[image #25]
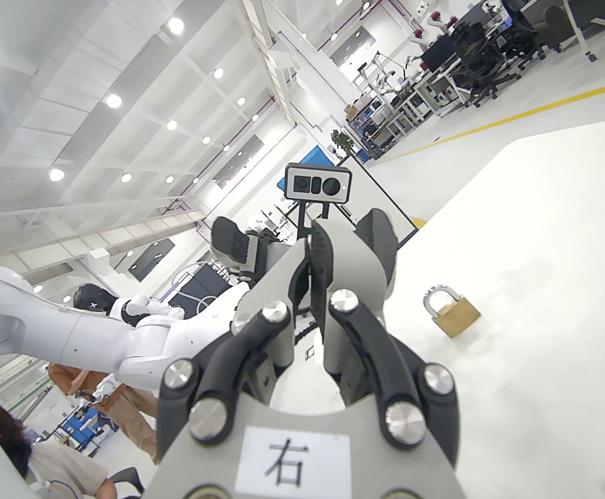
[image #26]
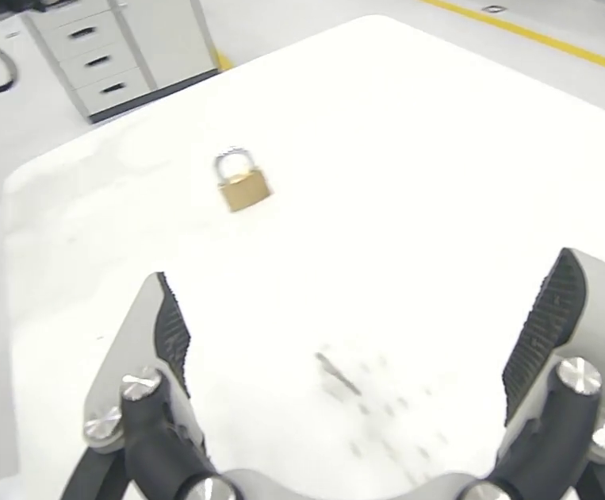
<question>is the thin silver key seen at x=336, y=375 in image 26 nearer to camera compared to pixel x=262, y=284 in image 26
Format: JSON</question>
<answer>{"result": true}</answer>
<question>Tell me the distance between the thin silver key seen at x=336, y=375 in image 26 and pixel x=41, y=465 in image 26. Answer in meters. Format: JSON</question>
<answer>{"result_m": 0.22}</answer>
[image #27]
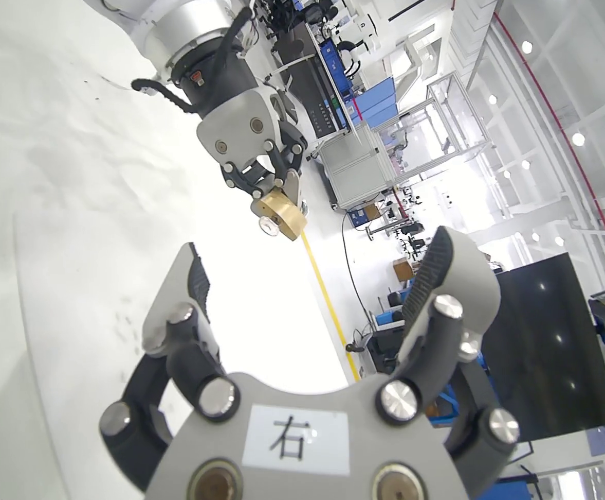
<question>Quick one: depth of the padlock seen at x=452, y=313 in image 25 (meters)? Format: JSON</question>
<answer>{"result_m": 0.30}</answer>
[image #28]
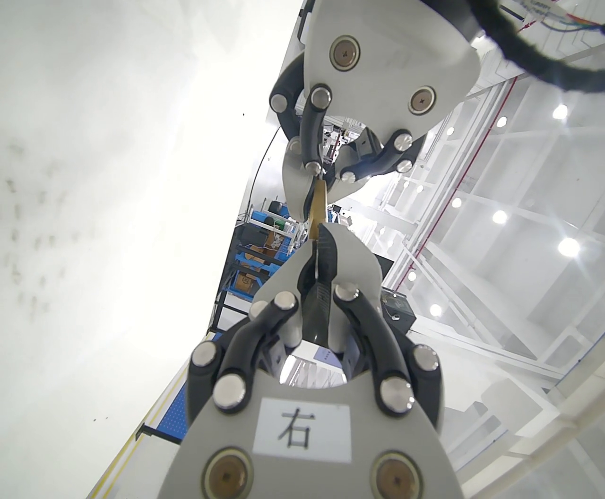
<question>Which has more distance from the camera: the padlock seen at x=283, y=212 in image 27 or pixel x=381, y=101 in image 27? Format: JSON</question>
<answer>{"result": "pixel x=381, y=101 in image 27"}</answer>
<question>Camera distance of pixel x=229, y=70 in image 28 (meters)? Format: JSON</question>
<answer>{"result_m": 0.25}</answer>
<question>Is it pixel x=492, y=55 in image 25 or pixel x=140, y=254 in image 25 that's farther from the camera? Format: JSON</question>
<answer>{"result": "pixel x=140, y=254 in image 25"}</answer>
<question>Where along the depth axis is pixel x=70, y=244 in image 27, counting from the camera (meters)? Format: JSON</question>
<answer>{"result_m": 0.22}</answer>
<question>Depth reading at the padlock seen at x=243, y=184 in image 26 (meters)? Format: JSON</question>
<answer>{"result_m": 0.36}</answer>
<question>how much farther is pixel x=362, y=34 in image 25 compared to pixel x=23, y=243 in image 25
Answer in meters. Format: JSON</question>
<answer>{"result_m": 1.91}</answer>
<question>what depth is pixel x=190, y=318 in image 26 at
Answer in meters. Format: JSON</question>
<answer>{"result_m": 0.31}</answer>
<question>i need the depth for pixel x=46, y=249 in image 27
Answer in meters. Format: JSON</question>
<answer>{"result_m": 0.20}</answer>
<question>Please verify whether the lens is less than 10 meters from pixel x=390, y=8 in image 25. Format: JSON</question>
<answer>{"result": true}</answer>
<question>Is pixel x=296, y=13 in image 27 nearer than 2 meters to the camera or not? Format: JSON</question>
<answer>{"result": false}</answer>
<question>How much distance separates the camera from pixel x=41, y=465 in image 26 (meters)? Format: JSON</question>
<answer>{"result_m": 0.27}</answer>
